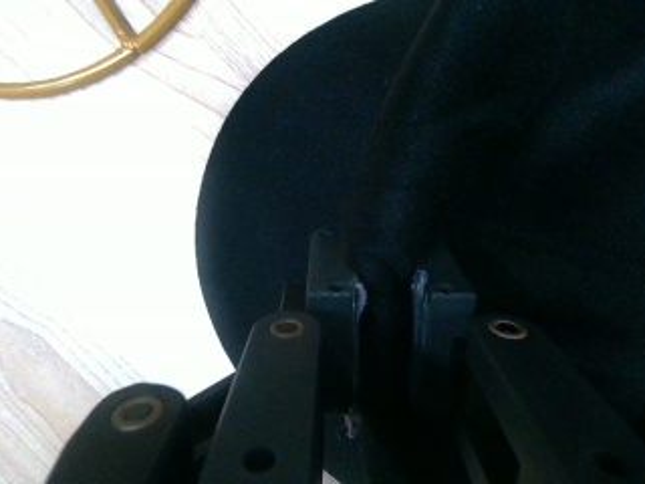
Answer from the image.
The image puts the surface at (331,212) at a depth of 14.6 cm.
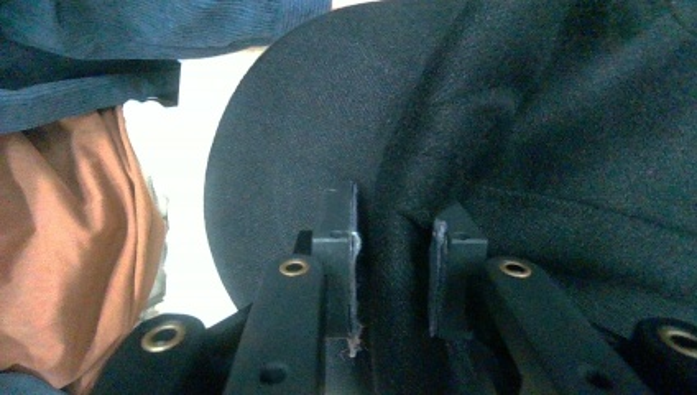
The image puts the surface at (168,145) at a depth of 37.8 cm.
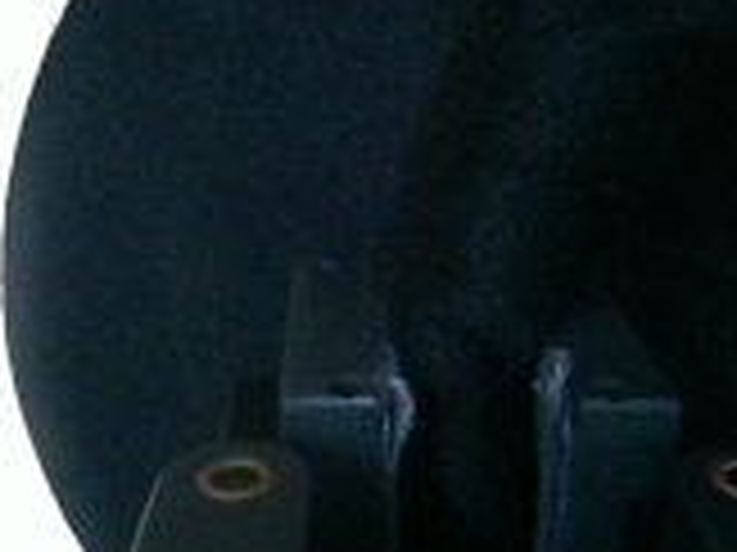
The image puts the surface at (309,147) at a depth of 15.3 cm.
